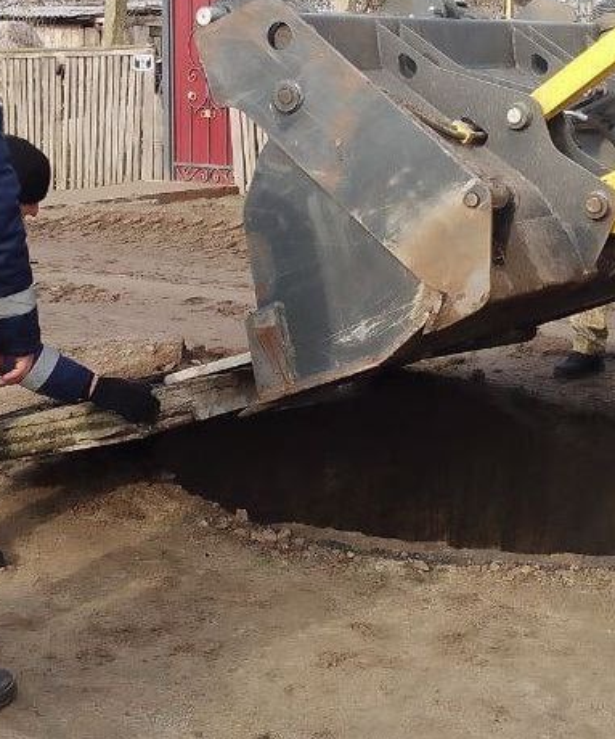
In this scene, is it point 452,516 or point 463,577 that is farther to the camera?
point 452,516

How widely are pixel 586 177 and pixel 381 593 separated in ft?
4.34

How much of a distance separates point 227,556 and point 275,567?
0.58ft

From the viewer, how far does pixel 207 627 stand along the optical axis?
3.86 metres

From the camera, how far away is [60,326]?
7.83 m

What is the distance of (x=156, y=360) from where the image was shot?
6088mm

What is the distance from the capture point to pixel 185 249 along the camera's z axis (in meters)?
10.8

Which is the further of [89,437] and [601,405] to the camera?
[601,405]

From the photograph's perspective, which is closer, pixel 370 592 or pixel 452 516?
pixel 370 592

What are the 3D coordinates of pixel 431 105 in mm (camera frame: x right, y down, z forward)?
(367, -783, 4093)

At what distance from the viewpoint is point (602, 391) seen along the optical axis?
20.7ft

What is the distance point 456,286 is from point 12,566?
1631 mm

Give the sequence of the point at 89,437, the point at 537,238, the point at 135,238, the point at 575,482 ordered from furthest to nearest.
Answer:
the point at 135,238, the point at 575,482, the point at 89,437, the point at 537,238

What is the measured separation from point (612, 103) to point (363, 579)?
185 cm

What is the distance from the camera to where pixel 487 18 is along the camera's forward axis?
4.95 meters

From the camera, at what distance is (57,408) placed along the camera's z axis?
4.70 meters

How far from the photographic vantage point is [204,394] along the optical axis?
179 inches

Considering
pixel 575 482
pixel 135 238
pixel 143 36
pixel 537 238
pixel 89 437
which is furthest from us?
pixel 143 36

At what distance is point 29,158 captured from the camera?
409 cm

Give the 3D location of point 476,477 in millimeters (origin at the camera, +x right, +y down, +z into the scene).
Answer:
(731, 467, 6127)

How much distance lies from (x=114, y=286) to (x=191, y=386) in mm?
4833

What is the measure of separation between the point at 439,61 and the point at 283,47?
559mm

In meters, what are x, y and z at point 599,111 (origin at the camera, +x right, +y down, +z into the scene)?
(1.00, -0.88, 4.72)
